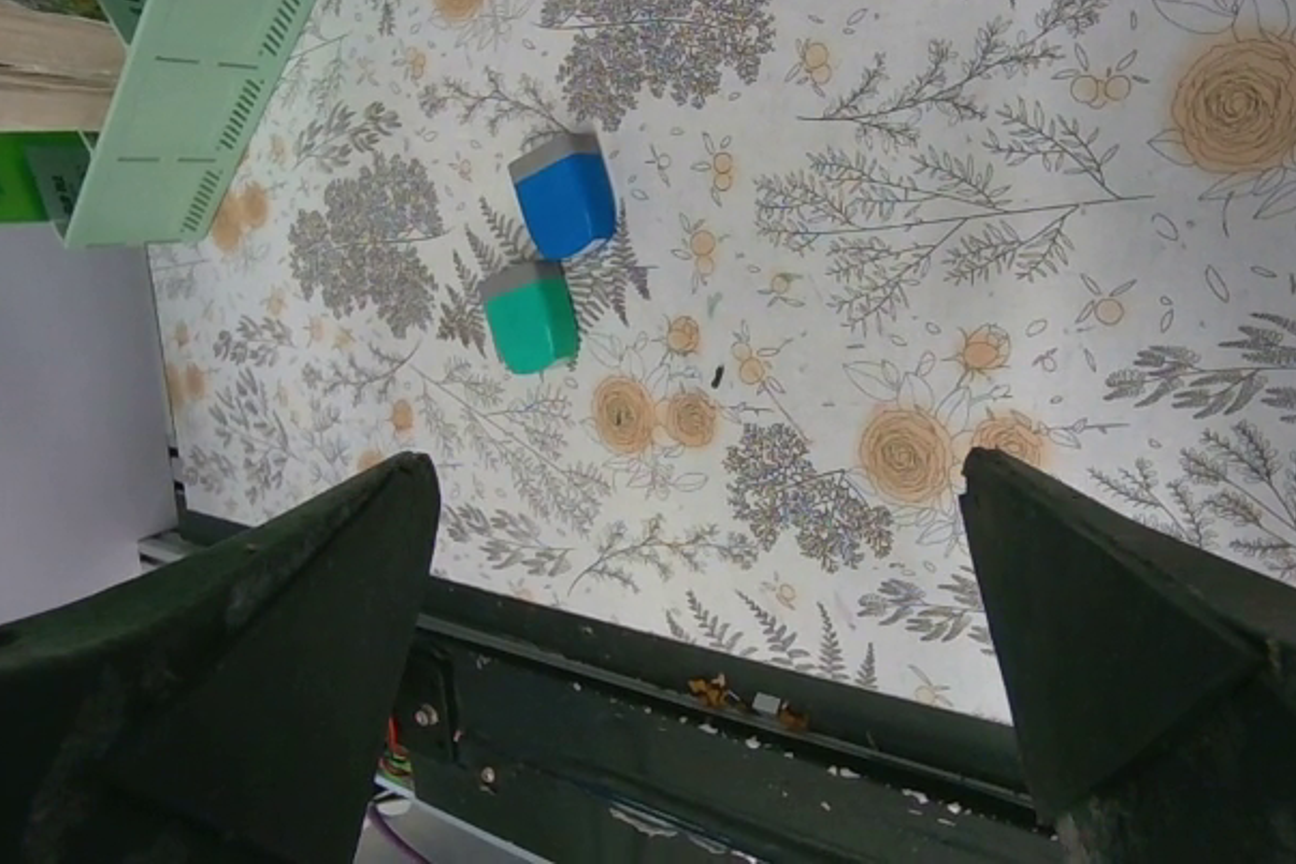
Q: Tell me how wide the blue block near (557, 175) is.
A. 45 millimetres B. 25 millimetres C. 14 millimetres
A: A
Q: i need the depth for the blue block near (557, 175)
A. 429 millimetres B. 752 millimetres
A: A
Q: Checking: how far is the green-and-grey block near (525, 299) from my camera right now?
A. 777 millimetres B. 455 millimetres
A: B
